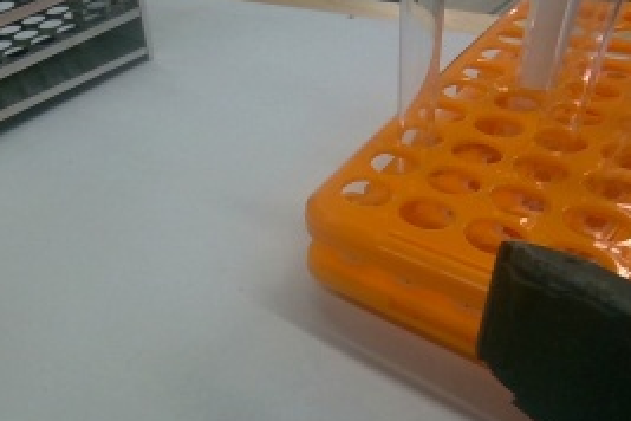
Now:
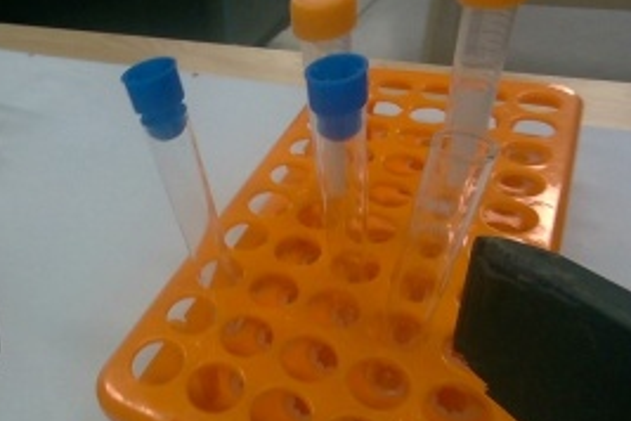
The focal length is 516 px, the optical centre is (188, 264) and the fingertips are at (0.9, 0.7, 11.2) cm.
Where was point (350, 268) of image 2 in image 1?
[559, 142]
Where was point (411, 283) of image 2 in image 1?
[627, 156]
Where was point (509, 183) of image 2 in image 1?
out of view
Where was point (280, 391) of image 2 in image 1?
[491, 220]
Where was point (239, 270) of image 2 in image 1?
[439, 137]
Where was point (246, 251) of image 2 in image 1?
[445, 123]
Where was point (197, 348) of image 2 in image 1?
[404, 185]
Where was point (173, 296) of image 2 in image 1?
[375, 150]
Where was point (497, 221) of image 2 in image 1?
out of view
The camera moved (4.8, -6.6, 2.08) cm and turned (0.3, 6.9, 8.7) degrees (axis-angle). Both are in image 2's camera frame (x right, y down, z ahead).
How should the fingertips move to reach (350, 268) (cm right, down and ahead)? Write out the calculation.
In image 1: (559, 142)
Lens distortion: small
With the camera's turn undone = (559, 142) rotated by (-0.3, -6.9, -8.7) degrees = (451, 107)
Shift in y = 107 - 268 = -161 px
Pixels from centre = 107 - 264 = -157 px
Depth = (focal length * move down - pixels from centre * move ahead) / shift = (516 * (-6.6) - (-157) * 2.08) / (-161) = (-3405.6 - (-326.56)) / (-161) = -3079.04 / (-161) = 19.1 cm
Right of the camera = (x - centre x) * depth / focal length = (350 - 188) * 19.1 / 516 = 6.0 cm
Down from the camera = (y - centre y) * depth / focal length = (268 - 264) * 19.1 / 516 = 0.1 cm
From the fingertips = (right, down, depth) - fingertips = (6.0, 0.1, 19.1) - (0.9, 0.7, 11.2) = (5.1, -0.6, 7.9) cm
Between the fingers? no
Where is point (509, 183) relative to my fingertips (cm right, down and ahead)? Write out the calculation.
In image 1: out of view, so can't triangulate
Depth by eye: about 21.4 cm
Right of the camera: about 13.5 cm
Down from the camera: about -3.4 cm
From the fingertips = (right, down, depth) - fingertips = (13.5, -3.4, 21.4) - (0.9, 0.7, 11.2) = (12.6, -4.1, 10.2) cm
Between the fingers? no
